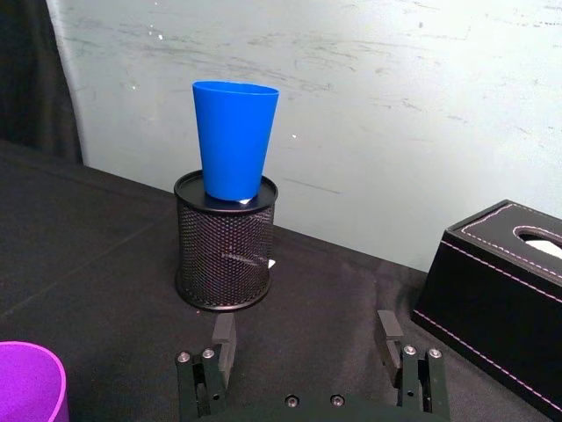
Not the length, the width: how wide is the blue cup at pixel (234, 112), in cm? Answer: 4.9
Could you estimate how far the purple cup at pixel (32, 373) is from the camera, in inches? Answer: 6.3
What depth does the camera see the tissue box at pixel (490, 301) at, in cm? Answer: 25.2
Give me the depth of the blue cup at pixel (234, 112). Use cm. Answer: 22.9
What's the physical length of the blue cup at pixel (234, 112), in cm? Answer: 9.4
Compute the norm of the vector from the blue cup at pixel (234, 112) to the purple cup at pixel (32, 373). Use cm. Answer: 17.9
